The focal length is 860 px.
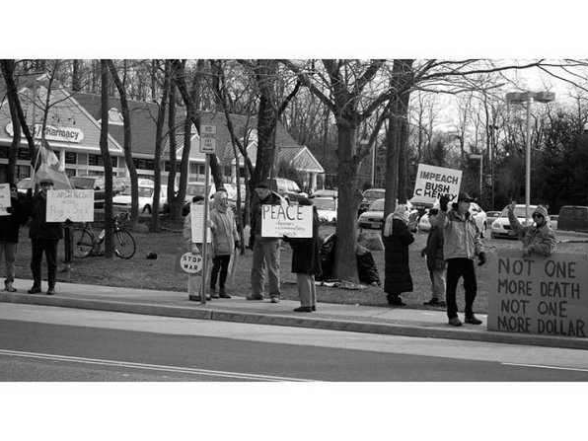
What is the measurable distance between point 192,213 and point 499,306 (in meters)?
5.08

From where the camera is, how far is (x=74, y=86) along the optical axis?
30.3 meters

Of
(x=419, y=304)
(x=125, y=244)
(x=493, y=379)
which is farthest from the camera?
(x=125, y=244)

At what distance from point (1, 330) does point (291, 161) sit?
48878 millimetres

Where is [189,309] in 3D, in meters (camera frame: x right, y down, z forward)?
(-1.60, 1.36, 13.19)

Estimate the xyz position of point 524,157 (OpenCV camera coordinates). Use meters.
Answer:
(10.57, -2.90, 39.77)

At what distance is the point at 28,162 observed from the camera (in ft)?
131

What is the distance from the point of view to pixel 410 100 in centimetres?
2096

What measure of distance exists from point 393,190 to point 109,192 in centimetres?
929

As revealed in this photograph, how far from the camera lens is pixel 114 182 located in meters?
41.1

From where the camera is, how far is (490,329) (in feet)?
39.5

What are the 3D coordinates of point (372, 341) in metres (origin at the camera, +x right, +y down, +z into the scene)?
(1.02, 1.58, 11.24)

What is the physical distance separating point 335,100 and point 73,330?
7010 millimetres

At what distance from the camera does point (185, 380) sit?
8058 mm

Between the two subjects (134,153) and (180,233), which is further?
(134,153)

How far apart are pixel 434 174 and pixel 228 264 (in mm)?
3926

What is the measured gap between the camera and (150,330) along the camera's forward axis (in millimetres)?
11531

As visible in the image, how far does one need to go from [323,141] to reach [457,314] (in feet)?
116

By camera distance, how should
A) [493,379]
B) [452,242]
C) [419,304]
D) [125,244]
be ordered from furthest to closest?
[125,244]
[419,304]
[452,242]
[493,379]

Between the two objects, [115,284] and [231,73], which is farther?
[231,73]

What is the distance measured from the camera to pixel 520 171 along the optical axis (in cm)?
4014

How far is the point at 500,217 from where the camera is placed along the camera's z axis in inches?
1244

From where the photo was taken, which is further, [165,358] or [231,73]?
[231,73]
